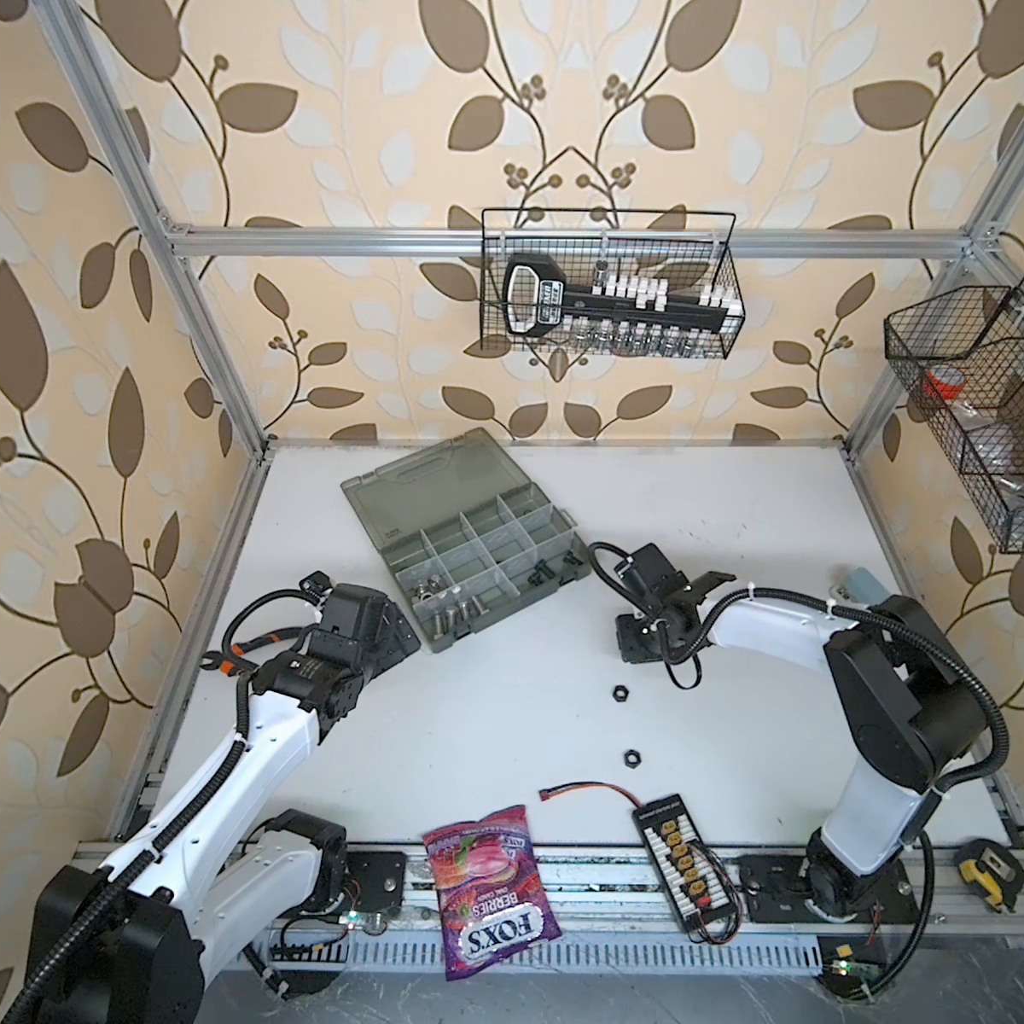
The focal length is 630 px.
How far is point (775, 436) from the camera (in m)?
1.256
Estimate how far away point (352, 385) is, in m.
1.160
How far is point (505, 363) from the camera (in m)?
1.118
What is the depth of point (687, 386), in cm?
116.4
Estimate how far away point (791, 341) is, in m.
1.085
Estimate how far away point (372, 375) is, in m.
1.143
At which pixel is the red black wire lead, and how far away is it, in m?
(544, 793), 0.824 m
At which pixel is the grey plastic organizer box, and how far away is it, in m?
(464, 535), 1.082 m
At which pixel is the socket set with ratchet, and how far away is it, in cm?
(602, 314), 85.0 cm
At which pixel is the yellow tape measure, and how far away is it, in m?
(977, 863), 0.745 m
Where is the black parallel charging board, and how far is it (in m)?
(692, 884), 0.736 m
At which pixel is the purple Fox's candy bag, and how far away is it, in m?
(495, 903), 0.719 m
